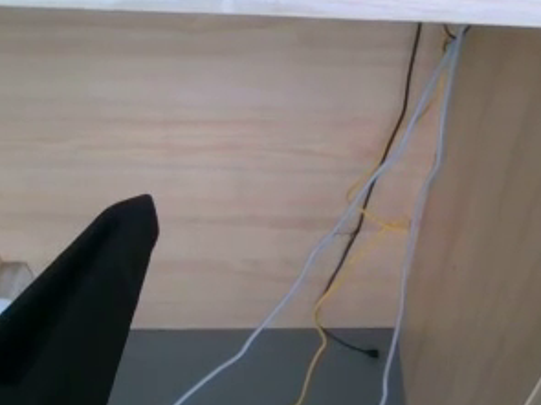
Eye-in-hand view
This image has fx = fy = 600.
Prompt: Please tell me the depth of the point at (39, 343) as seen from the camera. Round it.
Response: 9 centimeters.

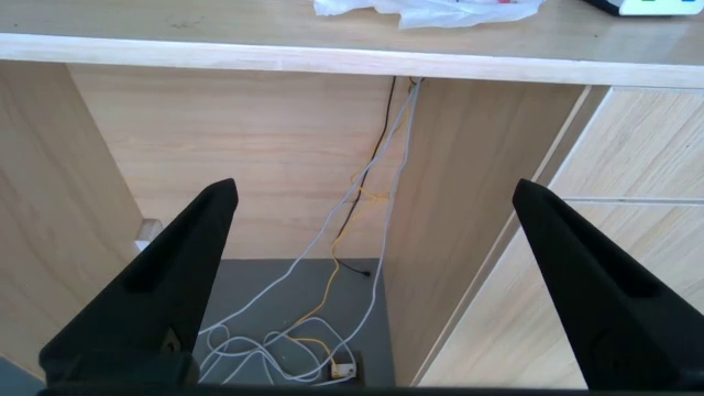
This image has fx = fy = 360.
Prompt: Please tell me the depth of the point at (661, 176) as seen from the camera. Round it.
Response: 40 centimeters.

